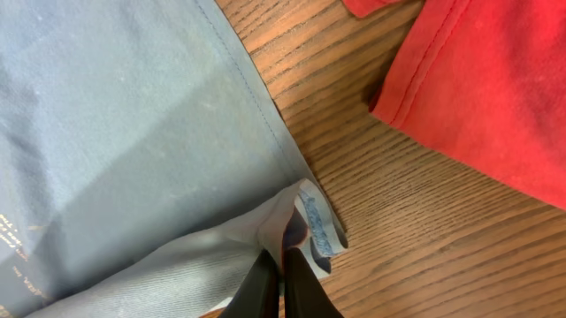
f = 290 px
Query: Say which is more distant from the camera: point [172, 17] or point [66, 266]. Format: JSON
Result: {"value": "point [66, 266]"}
Query: What depth does the camera see point [479, 279] at in inches? Format: JSON
Result: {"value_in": 7.5}
Query: I'd like the distance from the camera to point [383, 230]. I need it in inches. Format: JSON
Result: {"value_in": 7.4}
Query: Would point [318, 48] be farther from the viewpoint than point [382, 203]? Format: JSON
Result: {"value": false}
Query: How far into the scene is point [403, 245], counting from the camera in inches? Format: JSON
Result: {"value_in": 7.4}
Query: I'm wondering how far point [318, 48] is from point [383, 230]. I need it in inches. Format: JSON
Result: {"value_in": 4.8}
Query: distance from point [66, 266] to point [403, 245] in inches? Format: JSON
Result: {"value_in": 10.5}
